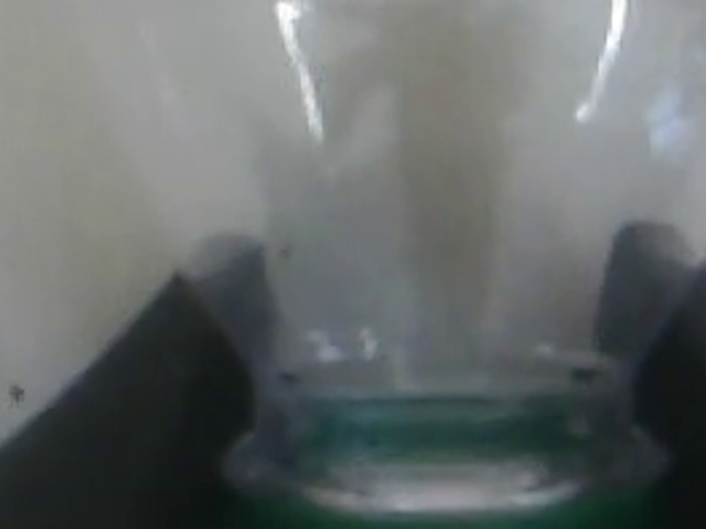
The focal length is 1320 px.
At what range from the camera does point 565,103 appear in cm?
13.0

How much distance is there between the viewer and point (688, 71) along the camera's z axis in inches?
5.08

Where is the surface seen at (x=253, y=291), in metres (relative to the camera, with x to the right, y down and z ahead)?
(-0.009, 0.002, 0.126)

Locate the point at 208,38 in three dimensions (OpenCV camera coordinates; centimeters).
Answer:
(-1.5, -2.3, 13.3)

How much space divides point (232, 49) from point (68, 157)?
1.9cm

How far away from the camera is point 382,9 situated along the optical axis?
131 mm

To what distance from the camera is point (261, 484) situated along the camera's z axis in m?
0.103

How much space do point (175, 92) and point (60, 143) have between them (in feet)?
0.040

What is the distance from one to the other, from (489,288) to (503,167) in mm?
12

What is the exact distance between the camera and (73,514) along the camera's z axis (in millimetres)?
83

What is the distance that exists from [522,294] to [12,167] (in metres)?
0.052

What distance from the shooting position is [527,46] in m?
0.130

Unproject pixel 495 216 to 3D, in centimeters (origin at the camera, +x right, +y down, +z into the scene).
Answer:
(1.4, -0.5, 13.1)

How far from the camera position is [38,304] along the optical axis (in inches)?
5.25

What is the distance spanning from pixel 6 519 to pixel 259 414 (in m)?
0.031

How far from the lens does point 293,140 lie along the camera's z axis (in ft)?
0.435

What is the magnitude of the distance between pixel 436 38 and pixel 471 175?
1.4 cm

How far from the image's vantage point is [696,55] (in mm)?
129
